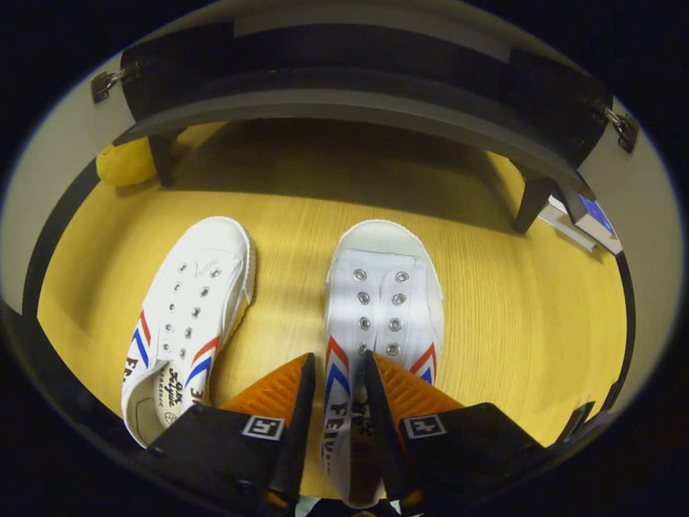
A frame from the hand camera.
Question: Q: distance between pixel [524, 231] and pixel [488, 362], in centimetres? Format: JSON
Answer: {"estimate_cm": 18.7}

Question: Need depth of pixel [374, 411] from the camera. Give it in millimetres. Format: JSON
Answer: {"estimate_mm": 80}

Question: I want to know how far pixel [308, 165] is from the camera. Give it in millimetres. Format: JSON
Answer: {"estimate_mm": 239}

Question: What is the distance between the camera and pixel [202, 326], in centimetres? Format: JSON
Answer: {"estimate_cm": 11.6}

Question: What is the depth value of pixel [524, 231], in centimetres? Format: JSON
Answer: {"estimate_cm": 22.0}

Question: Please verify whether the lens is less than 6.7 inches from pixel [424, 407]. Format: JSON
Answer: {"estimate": true}

